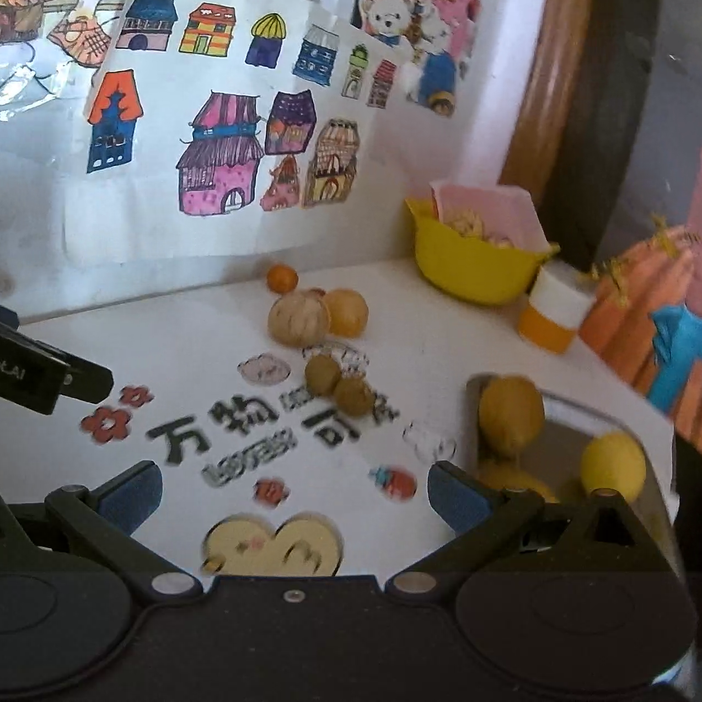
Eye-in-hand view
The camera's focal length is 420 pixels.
Query: In a y-up frame laid over the photo, is the y component of the offset vector from the small orange at (282,277) toward the lemon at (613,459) negative or positive?
Result: negative
Query: Cutting the photo along a vertical line between the small brown fruit at (322,371) and the lemon, which half, left or right, would the small brown fruit at (322,371) end up in?
Result: left
Query: If the lemon had to be moved to sit on the centre marker, should it go right or left?
Result: left
Query: Suppose you tipped the photo onto its side so its top edge faced right. Which of the lemon or the small orange at (282,277) would sit nearer the left edge?
Result: the lemon
Query: Pulled directly away from the camera, would the lemon lead the way ahead of the small orange at (282,277)?
Result: no
